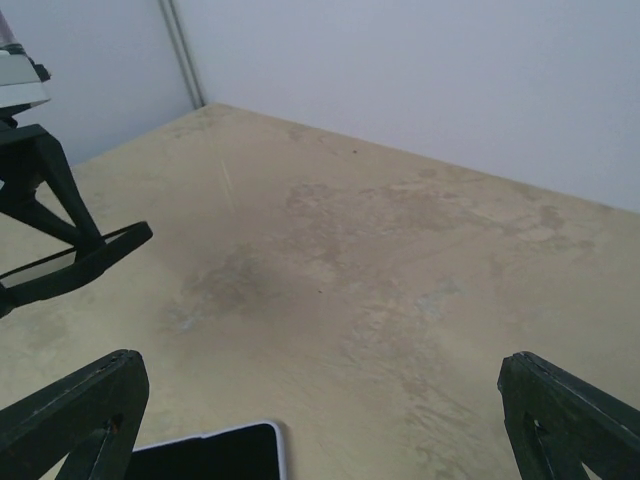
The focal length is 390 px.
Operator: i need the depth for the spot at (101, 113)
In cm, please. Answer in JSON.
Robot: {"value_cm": 80.6}
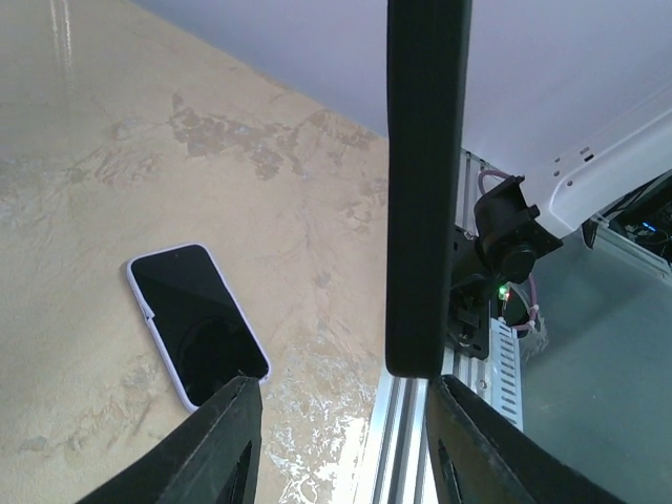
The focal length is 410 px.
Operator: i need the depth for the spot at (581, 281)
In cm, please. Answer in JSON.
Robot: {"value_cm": 64.9}
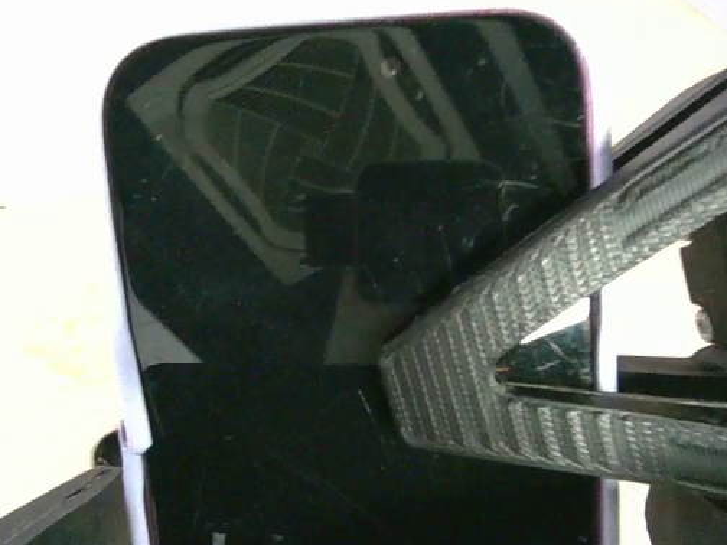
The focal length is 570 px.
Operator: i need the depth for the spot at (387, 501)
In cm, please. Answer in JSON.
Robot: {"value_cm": 8.4}
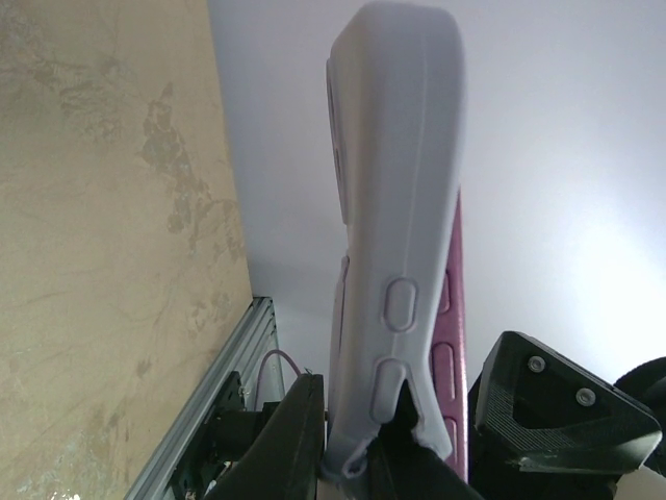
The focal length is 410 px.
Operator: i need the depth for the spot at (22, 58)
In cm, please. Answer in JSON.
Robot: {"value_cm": 27.4}
